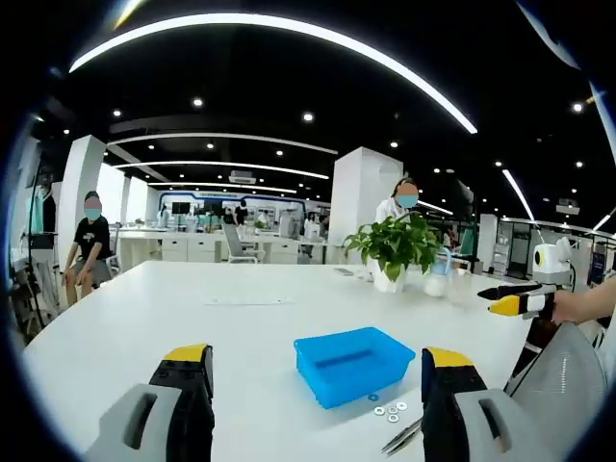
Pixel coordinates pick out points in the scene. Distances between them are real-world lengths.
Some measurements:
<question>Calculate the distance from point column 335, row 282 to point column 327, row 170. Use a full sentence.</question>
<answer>The segment joining point column 335, row 282 and point column 327, row 170 has a length of 461.9 cm.</answer>
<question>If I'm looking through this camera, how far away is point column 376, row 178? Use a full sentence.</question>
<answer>The distance between the lens and point column 376, row 178 is 320.3 cm.</answer>
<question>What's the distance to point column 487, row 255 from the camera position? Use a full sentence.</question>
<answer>From the lens, point column 487, row 255 is about 443.4 cm away.</answer>
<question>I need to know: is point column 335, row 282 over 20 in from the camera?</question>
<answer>yes</answer>
